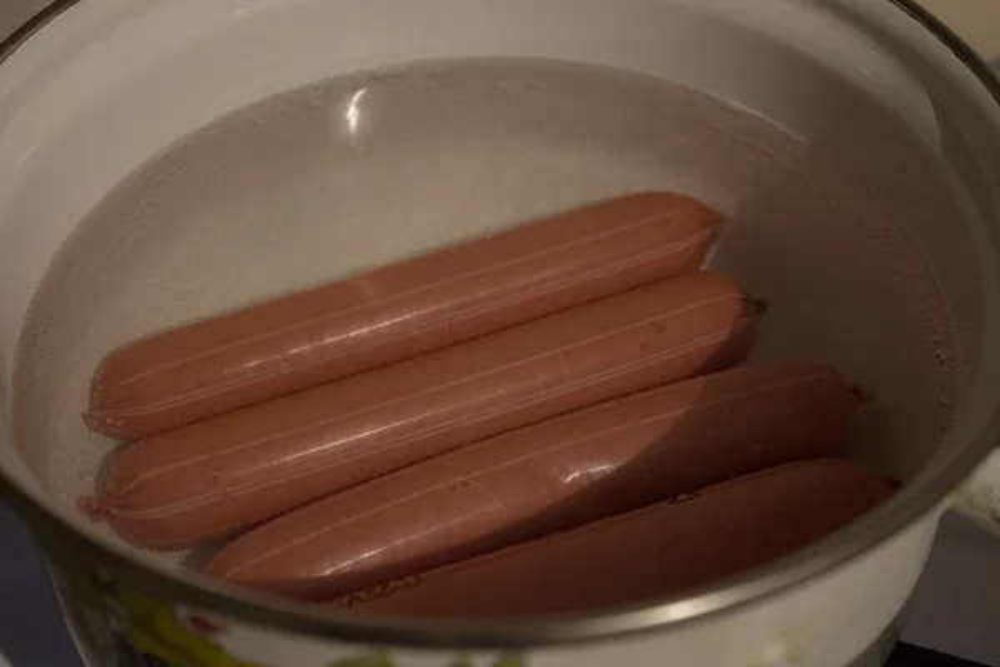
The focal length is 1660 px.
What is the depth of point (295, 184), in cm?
35.9
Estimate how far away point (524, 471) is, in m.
0.293
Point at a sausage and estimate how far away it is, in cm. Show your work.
Location: (419, 412)
Endpoints: (84, 507), (754, 307)
Span in the image = √((754 − 84)² + (507 − 307)²) = 699 px
Actual span ≈ 13.0 cm
Distance = focal length × actual span ÷ span in the image = 1660 × 13.0 ÷ 699 = 30.9 cm
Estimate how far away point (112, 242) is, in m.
0.338
